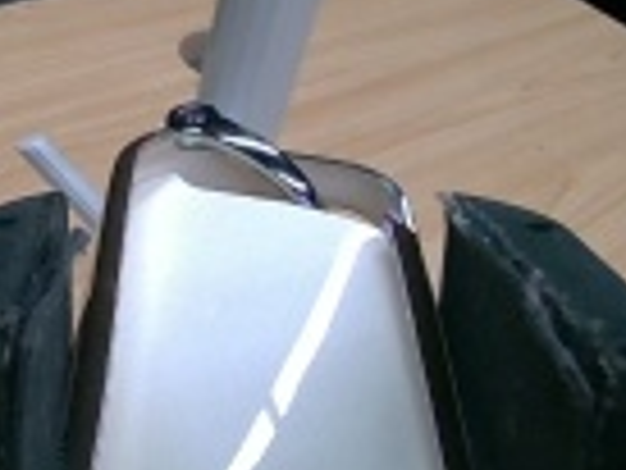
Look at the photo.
Taking 97 cm as the threshold, is point [15, 93] beyond it from the camera? Return a boolean.
false
which one is more distant point [536, 88] or point [600, 298]
point [536, 88]
Which of point [235, 353] and point [134, 34] is at the greater distance from the camera?
point [134, 34]
